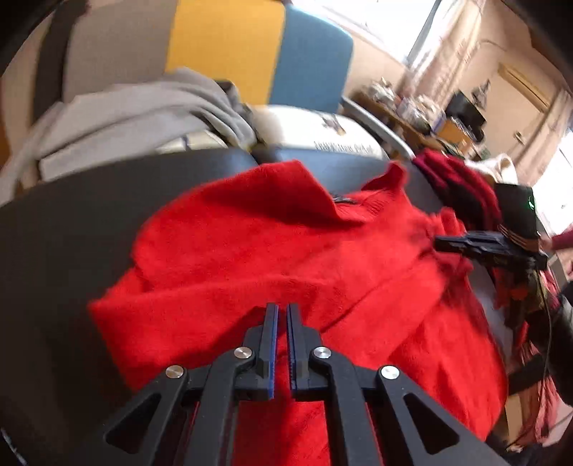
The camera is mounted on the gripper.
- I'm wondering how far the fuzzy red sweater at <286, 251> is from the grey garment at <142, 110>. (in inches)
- Straight line: 19 inches.
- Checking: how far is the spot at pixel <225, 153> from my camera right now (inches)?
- Looks like 11 inches.
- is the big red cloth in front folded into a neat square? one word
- no
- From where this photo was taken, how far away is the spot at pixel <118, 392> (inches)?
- About 4 inches from the camera.
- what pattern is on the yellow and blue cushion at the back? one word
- striped
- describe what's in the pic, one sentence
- A black gripper is over a crumpled red fabric item on a dark couch, with a grey cloth and cushions behind it and another black gripper at the fabric's right side.
